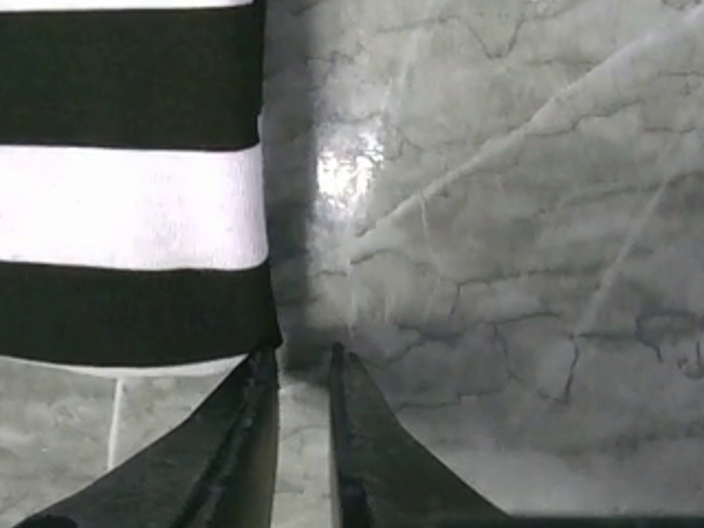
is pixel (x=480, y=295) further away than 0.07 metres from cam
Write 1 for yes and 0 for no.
1
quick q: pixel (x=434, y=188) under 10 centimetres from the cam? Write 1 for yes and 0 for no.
0
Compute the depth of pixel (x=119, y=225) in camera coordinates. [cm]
Around 13.3 centimetres
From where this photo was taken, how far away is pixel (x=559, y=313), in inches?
Around 5.4 inches
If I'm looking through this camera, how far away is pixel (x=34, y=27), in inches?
Around 4.9 inches
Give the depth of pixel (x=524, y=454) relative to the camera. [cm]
Around 14.9 centimetres
